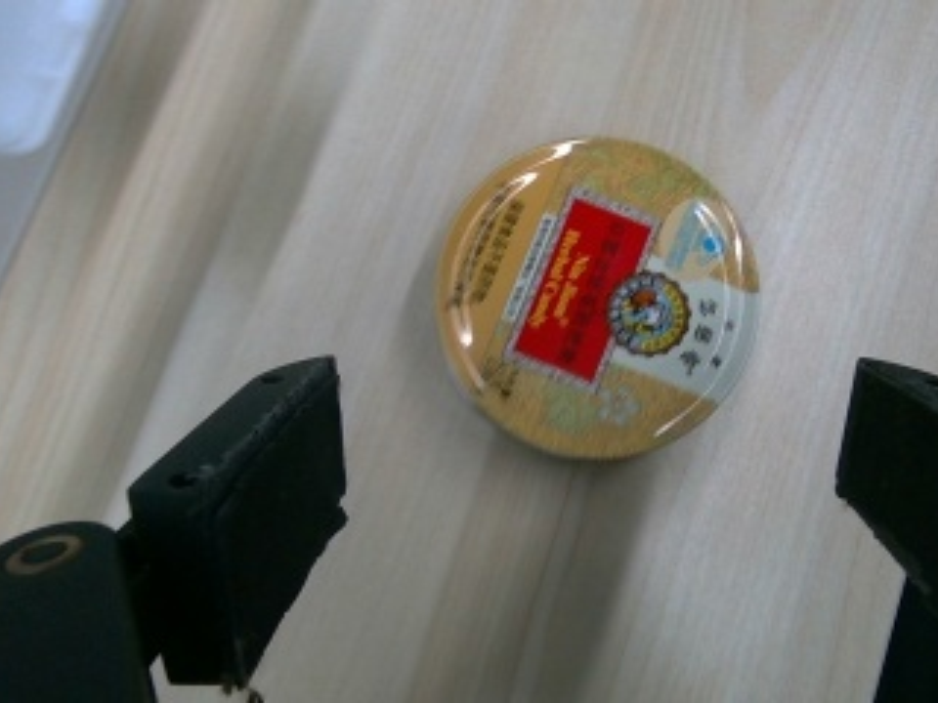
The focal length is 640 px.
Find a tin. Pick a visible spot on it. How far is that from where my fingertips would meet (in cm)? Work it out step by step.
Where the fingertips would meet: pixel (590, 394), depth ≈ 11.4 cm
Tin: pixel (590, 399), depth ≈ 13.4 cm
Ahead = object depth - fingertip depth = 13.4 - 11.4 = 2.0 cm
Right of the fingertips ≈ 0.2 cm
Down from the fingertips ≈ 0.3 cm
Distance = √(ahead² + right² + down²) = √(2.0² + 0.2² + 0.3²) = 2.0 cm
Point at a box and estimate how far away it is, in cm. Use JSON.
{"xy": [4, 68], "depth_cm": 10.4}
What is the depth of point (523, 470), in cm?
15.6
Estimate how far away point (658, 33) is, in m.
0.169
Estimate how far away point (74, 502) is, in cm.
15.2
